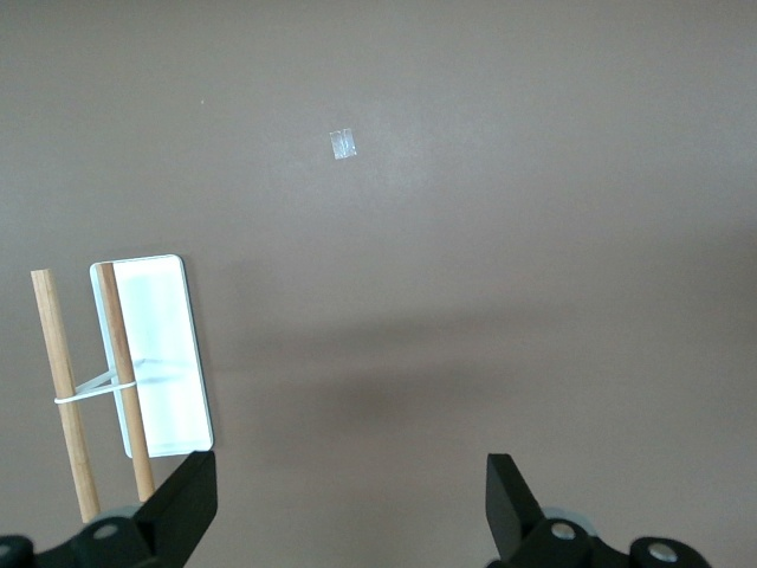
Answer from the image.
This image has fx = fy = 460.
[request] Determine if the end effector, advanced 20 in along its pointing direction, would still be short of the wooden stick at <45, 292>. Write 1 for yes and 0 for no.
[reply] 0
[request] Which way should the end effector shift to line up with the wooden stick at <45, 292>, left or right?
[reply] left
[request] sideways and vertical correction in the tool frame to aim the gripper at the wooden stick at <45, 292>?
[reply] left 11.2 in, then up 1.5 in
